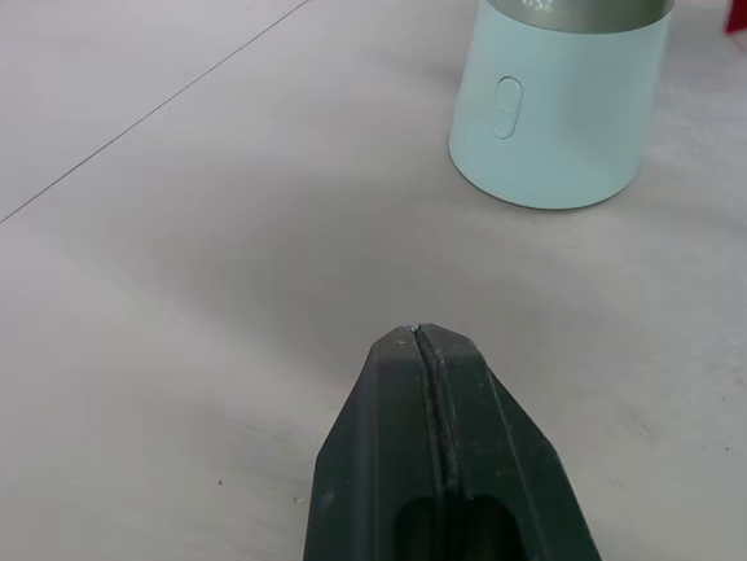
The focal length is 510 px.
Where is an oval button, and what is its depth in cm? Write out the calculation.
Position in the image: (510, 93)
Edge pixels: (500, 137), (512, 79)
Apparent size = √((512 - 500)² + (137 - 79)²) = 59 px
True size ≈ 2.0 cm
Depth = focal length · true size / apparent size = 510 · 2.0 / 59 = 17.3 cm
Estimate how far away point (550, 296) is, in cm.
17.2
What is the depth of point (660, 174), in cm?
21.2
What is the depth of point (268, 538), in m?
0.125
